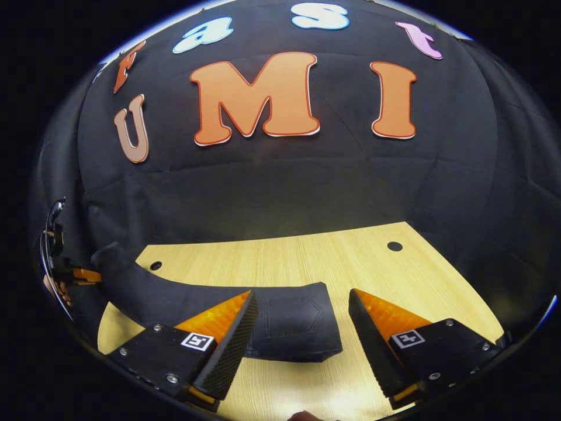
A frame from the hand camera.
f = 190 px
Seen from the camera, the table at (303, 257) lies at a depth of 56.5 cm.
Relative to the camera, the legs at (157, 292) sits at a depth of 43.9 cm.
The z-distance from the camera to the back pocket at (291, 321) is 32.0 cm.
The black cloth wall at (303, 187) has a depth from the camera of 56.8 cm.
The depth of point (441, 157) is 47.6 cm.
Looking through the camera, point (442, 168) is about 50.0 cm away.
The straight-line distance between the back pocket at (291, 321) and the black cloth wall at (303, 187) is 42.2 cm.
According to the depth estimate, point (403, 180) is 54.5 cm from the camera.
